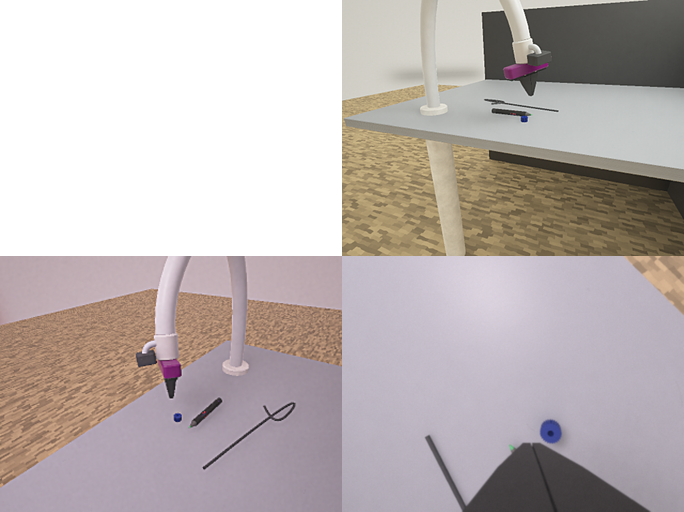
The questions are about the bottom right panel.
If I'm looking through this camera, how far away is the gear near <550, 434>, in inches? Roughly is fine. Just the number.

6

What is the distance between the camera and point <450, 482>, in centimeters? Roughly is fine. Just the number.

20

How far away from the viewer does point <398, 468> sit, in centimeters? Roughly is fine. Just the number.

23

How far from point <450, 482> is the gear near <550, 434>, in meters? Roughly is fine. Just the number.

0.15

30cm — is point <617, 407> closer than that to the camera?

Yes

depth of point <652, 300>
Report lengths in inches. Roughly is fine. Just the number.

5

